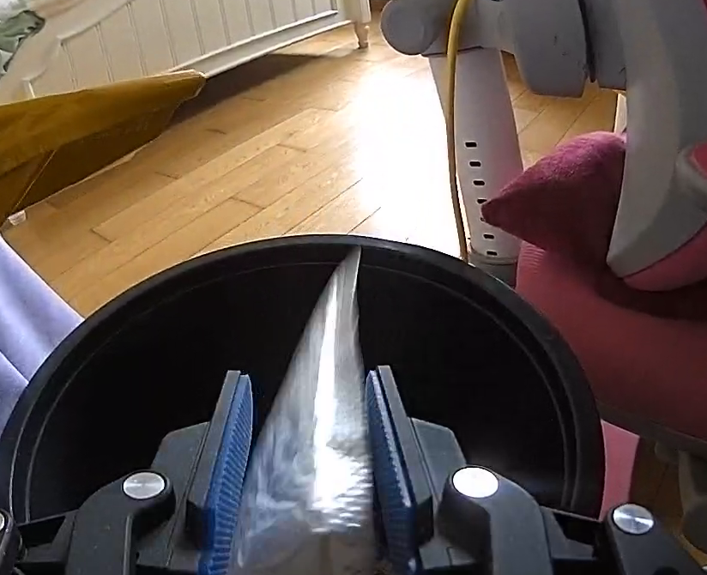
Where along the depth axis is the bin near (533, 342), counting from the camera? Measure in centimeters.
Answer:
Looks like 24.5 cm.
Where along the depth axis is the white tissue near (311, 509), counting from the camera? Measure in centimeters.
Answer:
Looks like 9.2 cm.
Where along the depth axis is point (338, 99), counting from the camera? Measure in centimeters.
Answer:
Looks like 180.5 cm.
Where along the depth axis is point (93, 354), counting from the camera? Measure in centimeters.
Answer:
Looks like 26.5 cm.
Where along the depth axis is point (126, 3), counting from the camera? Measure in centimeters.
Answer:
Looks like 141.0 cm.
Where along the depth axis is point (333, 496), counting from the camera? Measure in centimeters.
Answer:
Looks like 9.4 cm.
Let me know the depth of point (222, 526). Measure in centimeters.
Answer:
8.0 cm from the camera.
